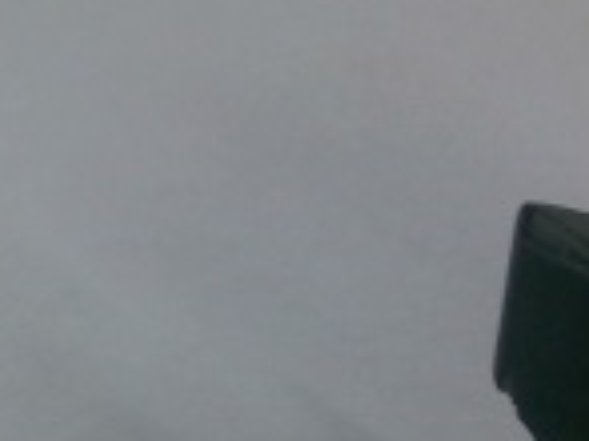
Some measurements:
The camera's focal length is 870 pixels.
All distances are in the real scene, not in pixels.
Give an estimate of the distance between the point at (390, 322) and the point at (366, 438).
It's about 2.1 centimetres.
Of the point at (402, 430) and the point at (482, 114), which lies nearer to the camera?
The point at (402, 430), by the look of it.
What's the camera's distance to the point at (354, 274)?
About 15.3 centimetres from the camera.
